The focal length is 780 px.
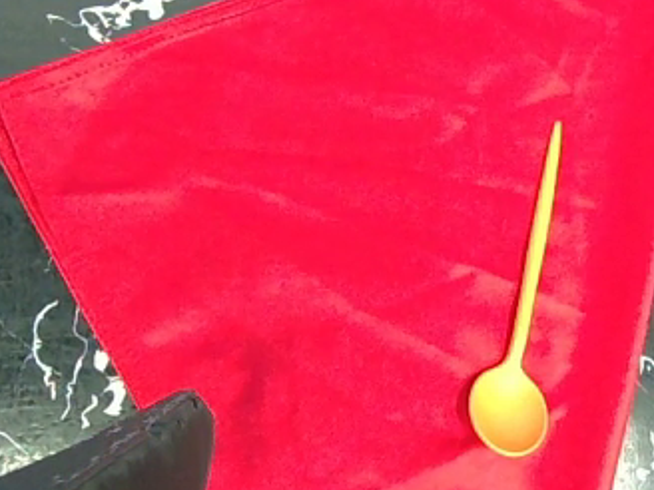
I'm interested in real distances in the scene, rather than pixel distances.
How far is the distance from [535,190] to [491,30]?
8.7 cm

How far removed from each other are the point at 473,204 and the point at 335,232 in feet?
0.235

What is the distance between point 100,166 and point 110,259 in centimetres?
4.1

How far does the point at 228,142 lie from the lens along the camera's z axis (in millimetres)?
372

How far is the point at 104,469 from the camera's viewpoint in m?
0.104

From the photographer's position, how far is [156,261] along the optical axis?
0.355 m

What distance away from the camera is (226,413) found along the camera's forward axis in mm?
346

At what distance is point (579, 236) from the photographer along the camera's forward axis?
1.291 ft

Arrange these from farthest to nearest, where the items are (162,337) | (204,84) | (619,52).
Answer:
(619,52) → (204,84) → (162,337)

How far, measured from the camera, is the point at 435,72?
1.308 feet

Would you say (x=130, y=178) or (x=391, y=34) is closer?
(x=130, y=178)

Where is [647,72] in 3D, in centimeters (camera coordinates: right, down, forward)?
(17.8, -9.7, 41.9)

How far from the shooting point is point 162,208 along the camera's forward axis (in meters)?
0.360

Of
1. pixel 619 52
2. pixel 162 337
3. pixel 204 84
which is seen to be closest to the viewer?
pixel 162 337

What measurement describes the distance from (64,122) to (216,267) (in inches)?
3.49

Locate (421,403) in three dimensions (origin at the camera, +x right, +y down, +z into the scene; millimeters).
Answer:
(45, 75, 362)

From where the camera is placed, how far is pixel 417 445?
1.174ft

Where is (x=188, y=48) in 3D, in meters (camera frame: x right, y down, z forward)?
(-0.061, -0.089, 0.378)

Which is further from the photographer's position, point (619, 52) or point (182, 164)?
point (619, 52)

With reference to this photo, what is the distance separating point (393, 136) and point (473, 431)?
149 mm

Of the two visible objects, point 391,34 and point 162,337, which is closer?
point 162,337

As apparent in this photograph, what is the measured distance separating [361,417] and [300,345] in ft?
0.143

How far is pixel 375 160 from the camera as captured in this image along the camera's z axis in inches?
15.08
